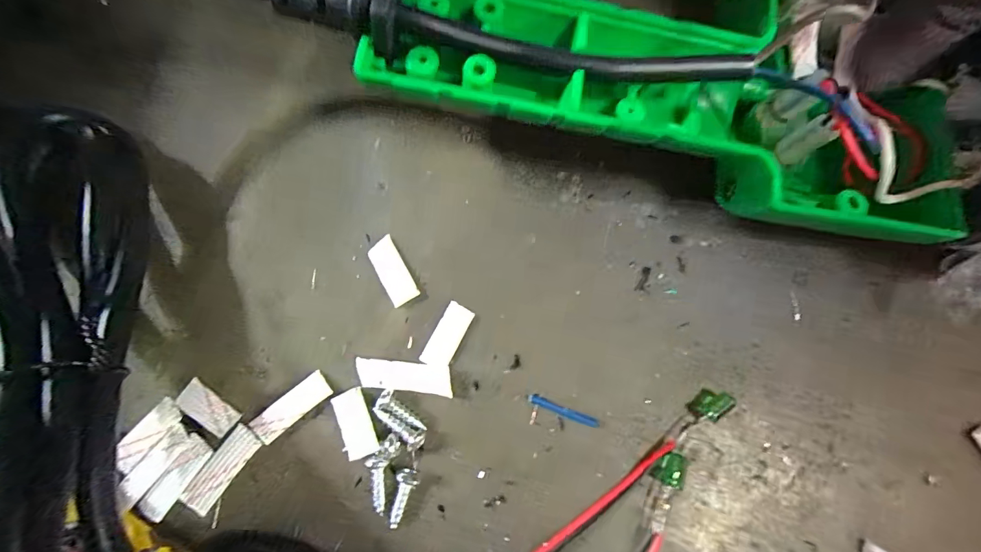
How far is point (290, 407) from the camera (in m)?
0.11
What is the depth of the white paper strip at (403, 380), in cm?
11.4
